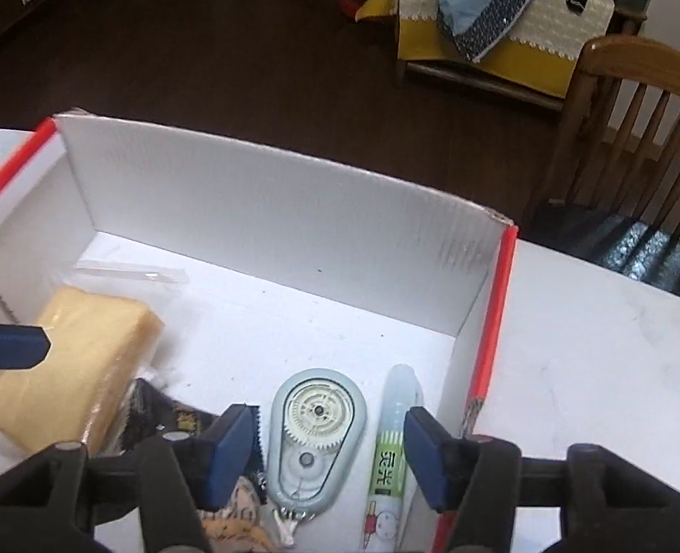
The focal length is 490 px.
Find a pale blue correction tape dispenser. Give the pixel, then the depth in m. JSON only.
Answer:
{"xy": [316, 438], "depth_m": 0.251}

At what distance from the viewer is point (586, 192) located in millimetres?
877

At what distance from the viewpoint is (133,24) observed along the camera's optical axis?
6.711 ft

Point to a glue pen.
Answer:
(394, 445)

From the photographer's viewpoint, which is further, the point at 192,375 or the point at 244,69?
the point at 244,69

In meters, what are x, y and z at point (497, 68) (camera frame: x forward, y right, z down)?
(1.503, 0.529, -0.703)

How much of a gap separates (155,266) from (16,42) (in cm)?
264.9

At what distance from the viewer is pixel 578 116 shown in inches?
28.04

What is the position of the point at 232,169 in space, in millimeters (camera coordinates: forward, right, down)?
(259, -58, -58)

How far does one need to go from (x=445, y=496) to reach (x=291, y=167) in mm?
187

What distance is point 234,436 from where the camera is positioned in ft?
0.363

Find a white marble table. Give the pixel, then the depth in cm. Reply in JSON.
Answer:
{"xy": [638, 351], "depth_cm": 30.7}

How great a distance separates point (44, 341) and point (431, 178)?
137.5 cm

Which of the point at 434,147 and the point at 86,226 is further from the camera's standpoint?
the point at 434,147

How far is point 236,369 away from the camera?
286 mm

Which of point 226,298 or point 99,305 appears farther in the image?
point 226,298

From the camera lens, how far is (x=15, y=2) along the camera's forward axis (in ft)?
6.003

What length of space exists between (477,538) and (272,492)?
0.191 meters

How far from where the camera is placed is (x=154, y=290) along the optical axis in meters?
0.314

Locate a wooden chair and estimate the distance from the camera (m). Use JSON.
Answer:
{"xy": [672, 146], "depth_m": 0.732}

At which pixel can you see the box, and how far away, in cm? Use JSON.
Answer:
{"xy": [273, 219], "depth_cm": 27.7}

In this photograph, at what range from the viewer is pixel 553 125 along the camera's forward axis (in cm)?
165.5
